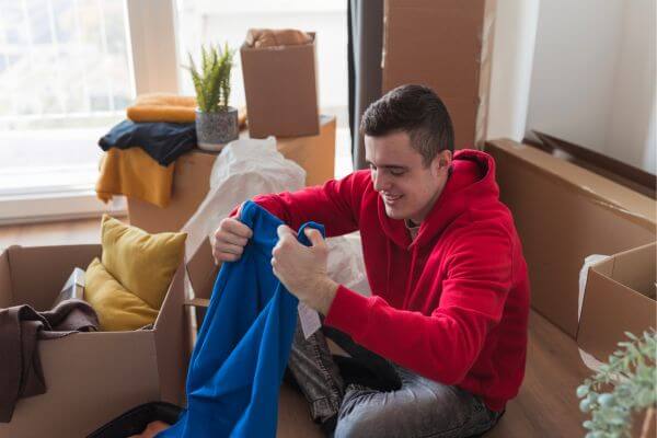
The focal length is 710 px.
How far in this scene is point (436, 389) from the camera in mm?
1534

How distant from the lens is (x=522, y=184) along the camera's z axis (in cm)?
233

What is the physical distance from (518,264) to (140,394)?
870 mm

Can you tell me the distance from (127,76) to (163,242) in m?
1.53

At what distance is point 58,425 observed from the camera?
61.3 inches

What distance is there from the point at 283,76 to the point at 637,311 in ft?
4.62

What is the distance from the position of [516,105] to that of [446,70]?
0.45 metres

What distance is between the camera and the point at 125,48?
9.84 ft

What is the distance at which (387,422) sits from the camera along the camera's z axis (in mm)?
1492

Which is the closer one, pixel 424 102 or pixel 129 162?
pixel 424 102

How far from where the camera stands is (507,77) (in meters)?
2.61

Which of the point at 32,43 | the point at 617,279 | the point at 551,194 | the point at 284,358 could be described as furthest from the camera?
the point at 32,43

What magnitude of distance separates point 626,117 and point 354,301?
1.75 m

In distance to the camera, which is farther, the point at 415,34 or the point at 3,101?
the point at 3,101

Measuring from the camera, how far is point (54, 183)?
122 inches

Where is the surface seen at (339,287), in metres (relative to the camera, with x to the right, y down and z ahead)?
(0.02, 0.11, 1.18)

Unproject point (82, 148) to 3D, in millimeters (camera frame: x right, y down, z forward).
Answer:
(-1129, -324, 3258)

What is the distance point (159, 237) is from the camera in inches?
69.9

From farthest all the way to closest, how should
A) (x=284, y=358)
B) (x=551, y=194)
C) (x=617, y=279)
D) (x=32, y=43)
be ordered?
(x=32, y=43) > (x=551, y=194) > (x=617, y=279) > (x=284, y=358)

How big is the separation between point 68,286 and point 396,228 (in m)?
0.89

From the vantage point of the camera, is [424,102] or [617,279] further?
[617,279]

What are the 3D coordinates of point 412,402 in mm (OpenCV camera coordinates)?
(179, 391, 1514)

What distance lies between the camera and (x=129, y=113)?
2.51 metres
